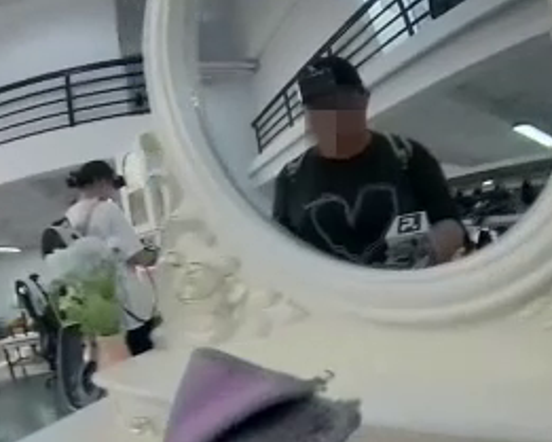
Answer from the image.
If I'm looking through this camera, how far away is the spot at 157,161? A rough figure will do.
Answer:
18 inches
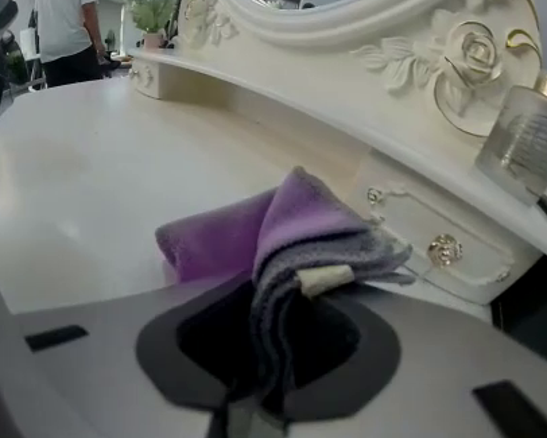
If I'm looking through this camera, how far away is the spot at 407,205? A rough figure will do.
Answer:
5 inches
